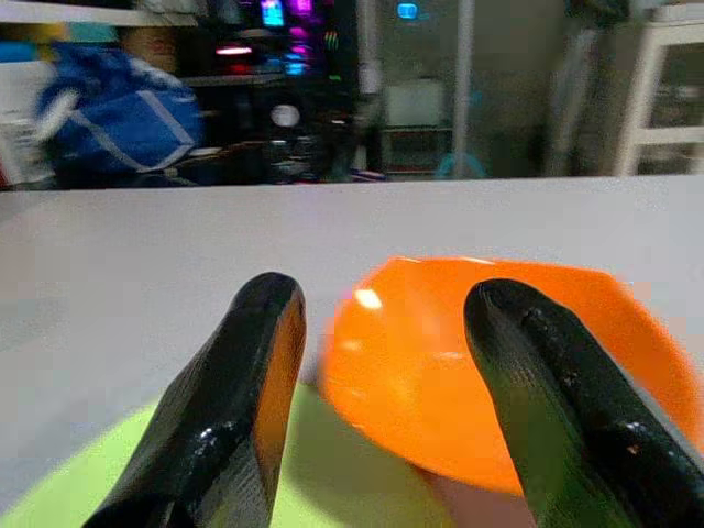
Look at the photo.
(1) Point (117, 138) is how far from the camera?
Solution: 81 centimeters
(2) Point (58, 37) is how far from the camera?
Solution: 85 centimeters
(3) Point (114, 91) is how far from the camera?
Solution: 82 centimeters
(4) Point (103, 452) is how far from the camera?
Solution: 24 centimeters
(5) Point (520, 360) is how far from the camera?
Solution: 8 centimeters
